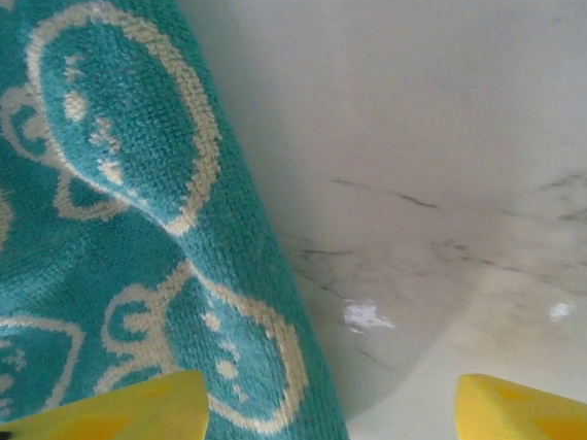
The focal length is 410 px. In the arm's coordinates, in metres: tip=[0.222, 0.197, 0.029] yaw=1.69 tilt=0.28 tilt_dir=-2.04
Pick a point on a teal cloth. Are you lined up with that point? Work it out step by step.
Teal cloth: at (142, 264)
Going straight down, the gripper lands at: (349, 347)
Offset right in the picture ≈ -0.060 m
Offset up in the picture ≈ 0.021 m
Picture right, in the arm's axes = (cos(yaw), sin(yaw)) = (cos(1.69), sin(1.69)) = (-0.119, 0.993)
Picture up, in the arm's axes = (-sin(yaw), cos(yaw)) = (-0.993, -0.119)
Move = offset right × picture right + offset up × picture up = -0.060 × (-0.119, 0.993) + 0.021 × (-0.993, -0.119) = (-0.014, -0.062) m
Goal = tip + move = (0.222, 0.197) + (-0.014, -0.062) = (0.208, 0.135) m
Length of the move = √((-0.014)² + (-0.062)²) = 0.064 m
Lined up (within 0.02 m)? 0.064 ≥ 0.02, so no
